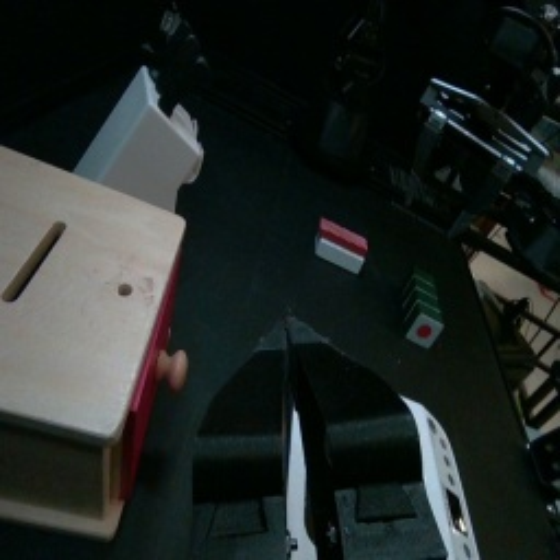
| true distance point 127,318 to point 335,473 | 6.7 in |
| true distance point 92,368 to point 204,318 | 7.3 in |
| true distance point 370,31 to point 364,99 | 3.4 in |
